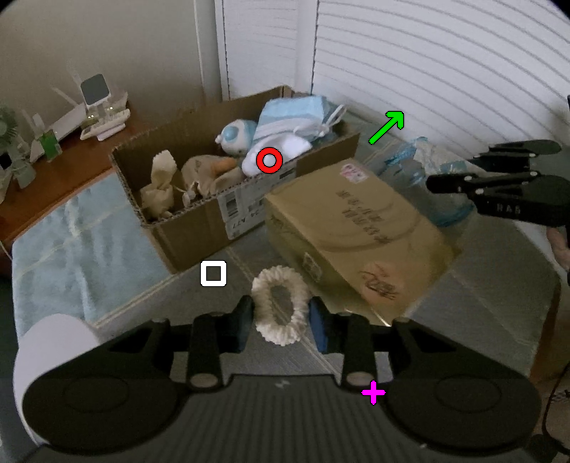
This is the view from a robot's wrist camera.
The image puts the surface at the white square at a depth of 21.9 cm.
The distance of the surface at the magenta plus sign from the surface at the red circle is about 20.5 cm.
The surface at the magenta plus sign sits 5.5 cm from the camera.
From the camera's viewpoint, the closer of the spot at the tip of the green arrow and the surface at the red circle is the surface at the red circle.
